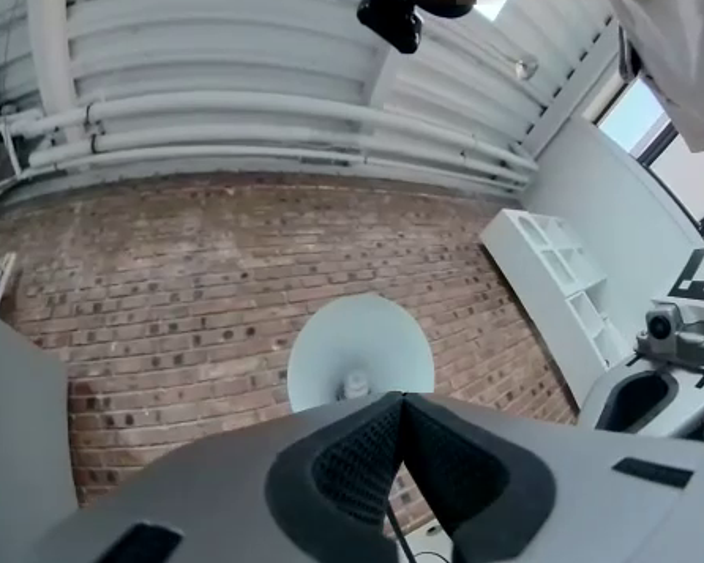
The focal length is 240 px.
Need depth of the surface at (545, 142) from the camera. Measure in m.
1.835 m
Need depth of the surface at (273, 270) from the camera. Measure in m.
1.021 m
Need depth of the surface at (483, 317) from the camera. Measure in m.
1.173 m
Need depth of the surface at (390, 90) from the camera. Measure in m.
1.437 m
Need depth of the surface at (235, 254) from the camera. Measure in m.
1.012 m
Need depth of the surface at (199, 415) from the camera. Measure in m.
0.660 m
